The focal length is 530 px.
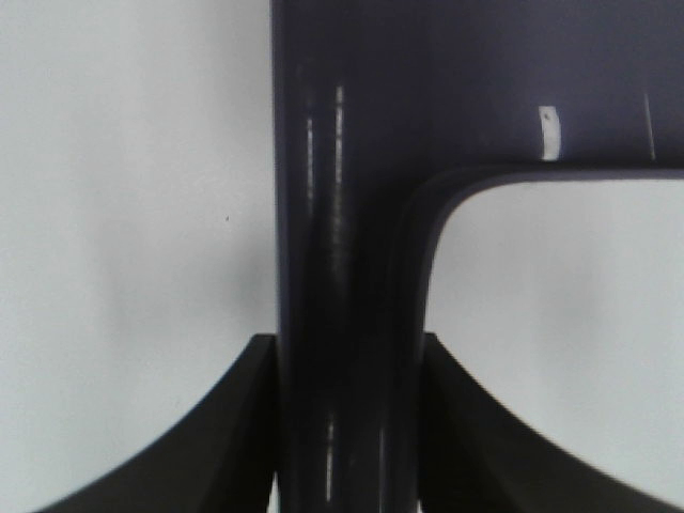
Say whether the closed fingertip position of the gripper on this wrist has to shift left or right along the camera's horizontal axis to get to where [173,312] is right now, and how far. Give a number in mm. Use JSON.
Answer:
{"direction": "left", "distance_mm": 59}

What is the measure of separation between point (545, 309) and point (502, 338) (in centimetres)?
2.0

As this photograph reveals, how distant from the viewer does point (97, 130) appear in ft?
0.580

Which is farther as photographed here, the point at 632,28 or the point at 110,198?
the point at 110,198

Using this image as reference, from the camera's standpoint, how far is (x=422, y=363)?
0.102 meters

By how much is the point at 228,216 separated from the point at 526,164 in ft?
0.332

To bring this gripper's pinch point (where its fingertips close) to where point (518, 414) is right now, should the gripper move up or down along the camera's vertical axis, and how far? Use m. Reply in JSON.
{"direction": "down", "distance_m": 0.038}

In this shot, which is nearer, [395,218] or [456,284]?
[395,218]

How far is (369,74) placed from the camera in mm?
117

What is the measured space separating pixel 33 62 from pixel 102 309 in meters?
0.084

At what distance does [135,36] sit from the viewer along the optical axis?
0.573 ft

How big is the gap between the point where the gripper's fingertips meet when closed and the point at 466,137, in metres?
0.062

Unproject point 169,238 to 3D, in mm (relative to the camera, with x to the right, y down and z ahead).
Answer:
(-59, 2, 183)

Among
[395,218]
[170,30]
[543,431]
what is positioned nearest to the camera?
[395,218]

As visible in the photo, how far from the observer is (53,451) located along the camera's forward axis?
18.8 cm

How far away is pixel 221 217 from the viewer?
0.185 metres

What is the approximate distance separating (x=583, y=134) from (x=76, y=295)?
0.543 feet

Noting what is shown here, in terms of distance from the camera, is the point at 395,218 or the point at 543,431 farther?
the point at 543,431

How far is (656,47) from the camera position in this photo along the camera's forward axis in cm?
13.3

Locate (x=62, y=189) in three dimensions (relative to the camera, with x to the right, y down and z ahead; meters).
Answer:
(-0.093, -0.015, 0.178)

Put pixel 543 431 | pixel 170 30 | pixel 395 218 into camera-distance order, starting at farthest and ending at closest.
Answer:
pixel 543 431 → pixel 170 30 → pixel 395 218

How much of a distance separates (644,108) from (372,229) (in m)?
0.077

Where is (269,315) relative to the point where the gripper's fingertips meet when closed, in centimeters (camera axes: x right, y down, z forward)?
(-2.5, -0.2, 7.0)

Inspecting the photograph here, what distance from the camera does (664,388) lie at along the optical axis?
0.209 m

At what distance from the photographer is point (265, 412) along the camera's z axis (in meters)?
0.097

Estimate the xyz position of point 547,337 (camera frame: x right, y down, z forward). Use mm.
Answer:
(79, 40, 202)

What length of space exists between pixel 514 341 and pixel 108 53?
0.176 metres
